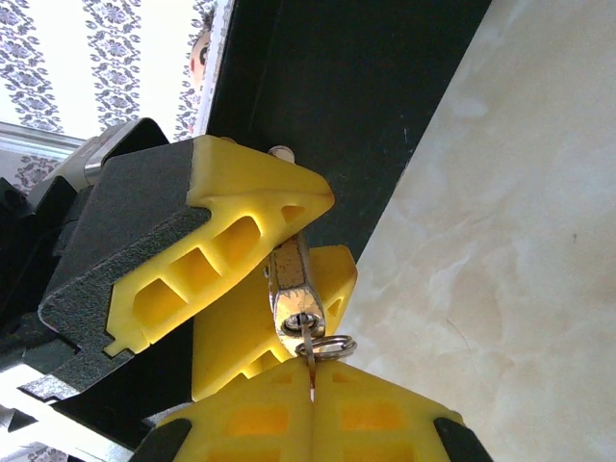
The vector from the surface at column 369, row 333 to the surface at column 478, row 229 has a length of 7.5 cm.
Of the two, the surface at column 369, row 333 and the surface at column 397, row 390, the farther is the surface at column 369, row 333.
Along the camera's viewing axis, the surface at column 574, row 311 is 9.1 cm out.
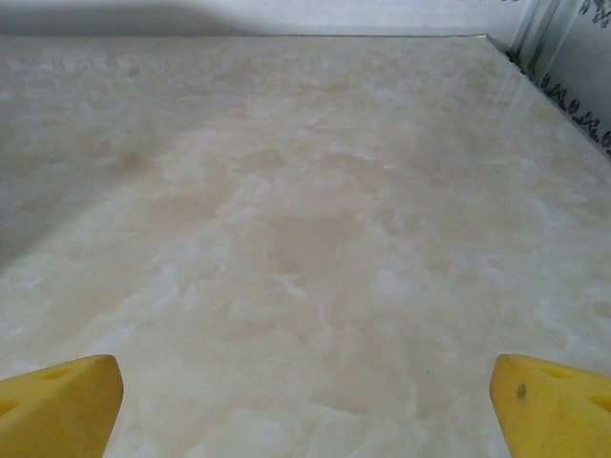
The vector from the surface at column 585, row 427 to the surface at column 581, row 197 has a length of 23.2 cm.
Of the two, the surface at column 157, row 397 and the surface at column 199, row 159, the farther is the surface at column 199, row 159.
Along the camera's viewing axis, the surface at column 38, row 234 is 20.8 cm out.
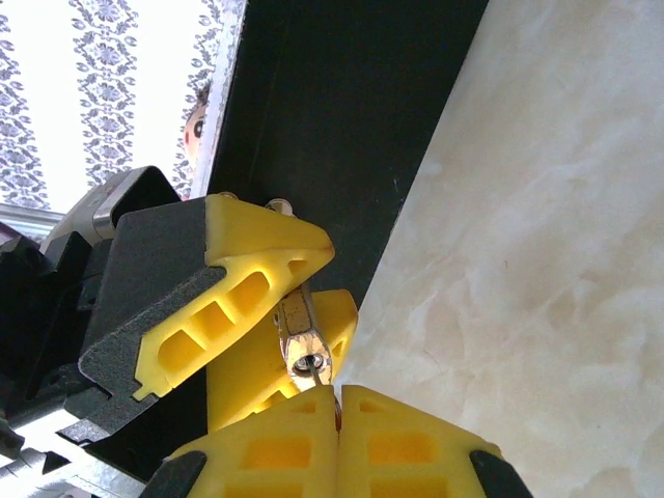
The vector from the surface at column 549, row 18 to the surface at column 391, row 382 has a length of 14.3 cm.
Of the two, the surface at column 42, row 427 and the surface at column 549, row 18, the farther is the surface at column 549, row 18.
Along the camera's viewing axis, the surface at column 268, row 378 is 12.6 cm out.
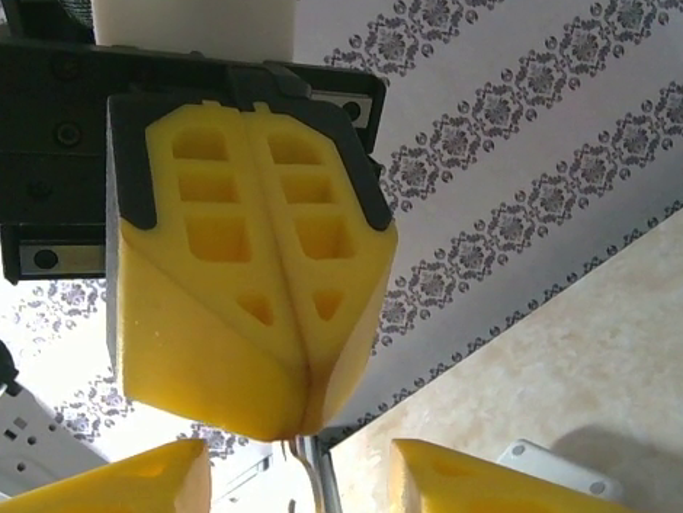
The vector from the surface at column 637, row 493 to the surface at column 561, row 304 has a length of 26.1 cm.
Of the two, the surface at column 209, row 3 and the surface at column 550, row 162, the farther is the surface at column 550, row 162.
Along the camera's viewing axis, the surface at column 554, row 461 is 47.1 cm out.
